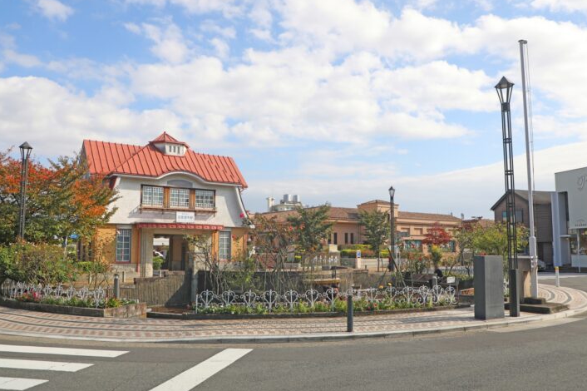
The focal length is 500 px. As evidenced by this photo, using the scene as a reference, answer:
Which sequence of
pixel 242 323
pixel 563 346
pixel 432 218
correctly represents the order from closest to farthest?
1. pixel 563 346
2. pixel 242 323
3. pixel 432 218

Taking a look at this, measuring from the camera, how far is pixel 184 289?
18.5 meters

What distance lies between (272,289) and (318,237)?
97.0 feet

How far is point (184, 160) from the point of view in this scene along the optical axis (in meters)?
34.8

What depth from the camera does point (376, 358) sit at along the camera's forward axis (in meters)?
8.49

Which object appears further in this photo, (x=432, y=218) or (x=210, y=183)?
(x=432, y=218)

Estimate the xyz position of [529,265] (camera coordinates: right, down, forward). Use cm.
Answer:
(844, 252, 1768)

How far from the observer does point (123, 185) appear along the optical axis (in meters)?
31.3

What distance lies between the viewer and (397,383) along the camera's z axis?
6784mm

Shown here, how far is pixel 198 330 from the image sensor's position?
11357 mm

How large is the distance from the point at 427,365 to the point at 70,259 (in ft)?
46.8

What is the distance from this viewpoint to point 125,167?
3127 cm

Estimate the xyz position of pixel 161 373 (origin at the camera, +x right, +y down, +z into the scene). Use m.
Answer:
(-1.97, 2.67, 7.46)

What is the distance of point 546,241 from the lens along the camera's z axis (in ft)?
157

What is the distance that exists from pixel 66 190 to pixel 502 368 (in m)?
20.9

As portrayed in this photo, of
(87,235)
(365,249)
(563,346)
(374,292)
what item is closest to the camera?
(563,346)

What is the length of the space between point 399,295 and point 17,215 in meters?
16.6

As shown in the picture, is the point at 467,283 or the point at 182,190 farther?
the point at 182,190

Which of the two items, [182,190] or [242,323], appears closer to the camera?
[242,323]

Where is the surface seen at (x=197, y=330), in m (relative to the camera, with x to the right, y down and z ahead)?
(-2.19, 3.08, 11.36)

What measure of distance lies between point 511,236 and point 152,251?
75.2ft

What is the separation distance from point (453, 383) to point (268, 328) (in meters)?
5.60

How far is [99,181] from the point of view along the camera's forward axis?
28376 millimetres
